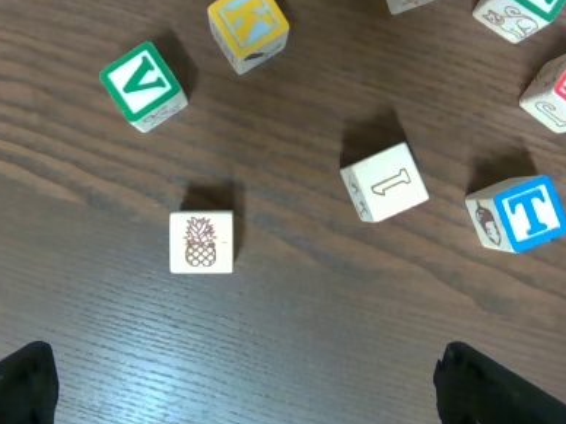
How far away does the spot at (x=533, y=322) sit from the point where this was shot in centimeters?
27.3 centimeters
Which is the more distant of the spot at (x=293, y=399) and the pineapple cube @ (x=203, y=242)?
the spot at (x=293, y=399)
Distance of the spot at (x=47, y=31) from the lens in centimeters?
24.8 centimeters
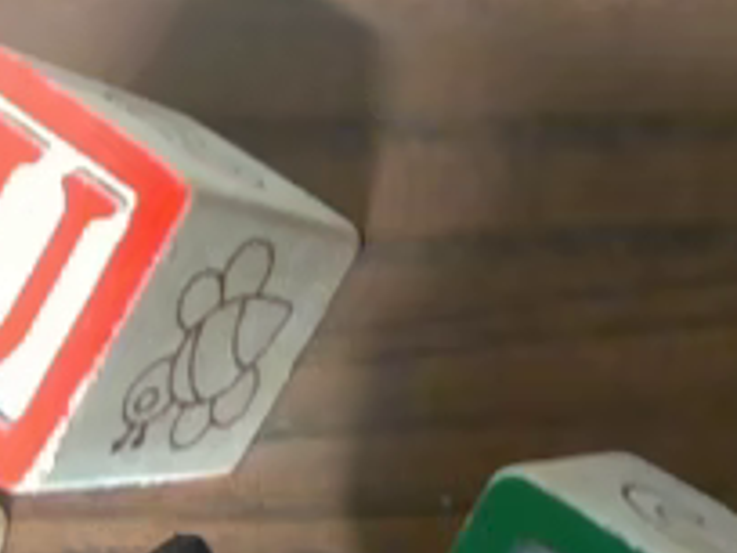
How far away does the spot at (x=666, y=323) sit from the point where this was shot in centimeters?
10.8 centimeters
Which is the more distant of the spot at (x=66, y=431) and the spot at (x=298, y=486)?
the spot at (x=298, y=486)
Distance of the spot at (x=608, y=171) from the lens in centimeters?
11.2 centimeters
